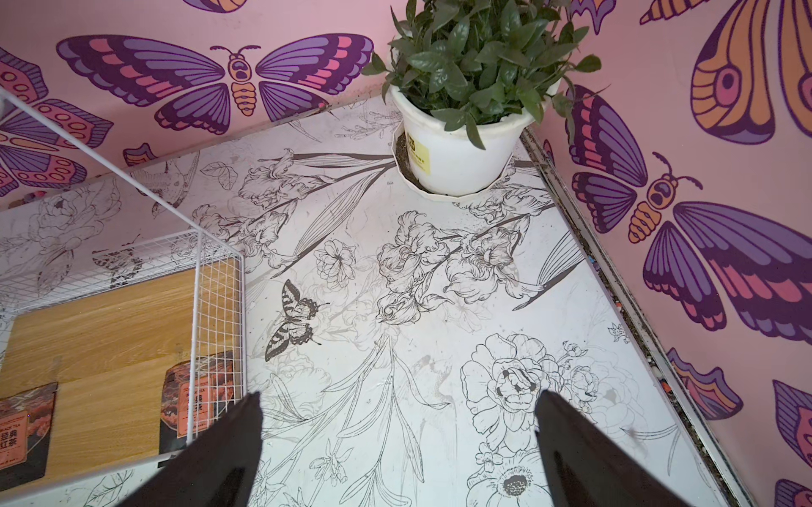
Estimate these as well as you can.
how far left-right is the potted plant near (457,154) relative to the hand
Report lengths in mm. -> right 57
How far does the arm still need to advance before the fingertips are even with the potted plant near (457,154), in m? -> 0.240
